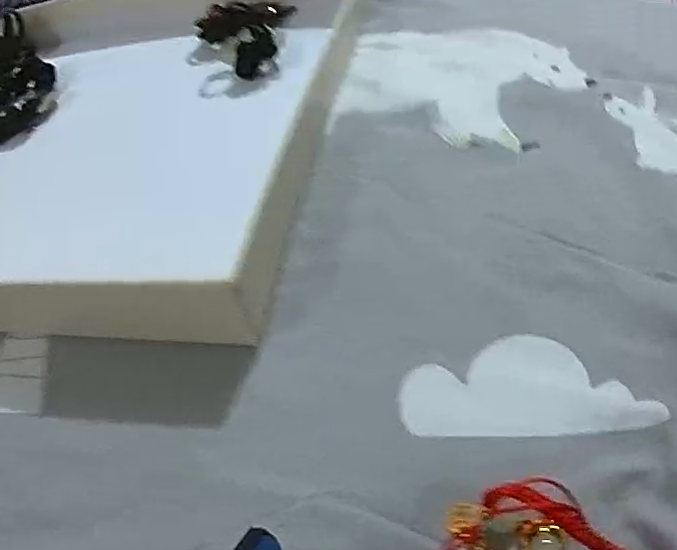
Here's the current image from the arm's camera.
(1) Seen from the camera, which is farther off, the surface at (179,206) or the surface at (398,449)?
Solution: surface at (179,206)
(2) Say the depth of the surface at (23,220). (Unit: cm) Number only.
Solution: 27.3
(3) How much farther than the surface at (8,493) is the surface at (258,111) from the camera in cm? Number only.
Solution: 10.7
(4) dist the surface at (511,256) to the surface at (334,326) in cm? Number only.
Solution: 6.7
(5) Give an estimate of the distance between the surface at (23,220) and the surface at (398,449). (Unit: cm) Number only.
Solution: 21.3
